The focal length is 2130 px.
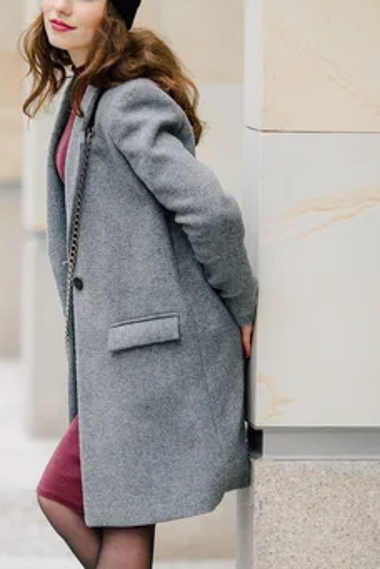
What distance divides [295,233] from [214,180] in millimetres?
266

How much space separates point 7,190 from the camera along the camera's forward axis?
1261 centimetres

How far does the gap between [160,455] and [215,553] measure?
2703 millimetres

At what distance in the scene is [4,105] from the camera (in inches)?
477

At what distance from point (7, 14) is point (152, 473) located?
7.58m

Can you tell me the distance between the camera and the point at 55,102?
31.8ft

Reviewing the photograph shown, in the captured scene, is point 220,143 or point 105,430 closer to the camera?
point 105,430

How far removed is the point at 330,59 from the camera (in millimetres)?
4959

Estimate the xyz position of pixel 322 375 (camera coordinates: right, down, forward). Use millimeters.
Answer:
(313, 214, 5029)

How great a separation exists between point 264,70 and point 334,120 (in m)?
0.20

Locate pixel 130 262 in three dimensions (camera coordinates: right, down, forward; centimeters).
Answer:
(-14, -5, 492)

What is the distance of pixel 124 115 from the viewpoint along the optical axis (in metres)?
4.85

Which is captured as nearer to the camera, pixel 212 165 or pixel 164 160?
pixel 164 160

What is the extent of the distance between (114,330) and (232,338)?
28 cm

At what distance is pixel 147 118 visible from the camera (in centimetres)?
483

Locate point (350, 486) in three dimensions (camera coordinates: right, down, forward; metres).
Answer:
(0.38, 0.48, 5.02)

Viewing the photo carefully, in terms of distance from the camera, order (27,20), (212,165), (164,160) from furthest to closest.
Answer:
(27,20) → (212,165) → (164,160)

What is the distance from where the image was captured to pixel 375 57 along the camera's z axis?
498 centimetres

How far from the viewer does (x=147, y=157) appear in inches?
189

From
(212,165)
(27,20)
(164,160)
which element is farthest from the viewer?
(27,20)

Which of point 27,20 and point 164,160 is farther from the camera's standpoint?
point 27,20

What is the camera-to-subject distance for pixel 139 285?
491 centimetres

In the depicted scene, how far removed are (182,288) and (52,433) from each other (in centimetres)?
537
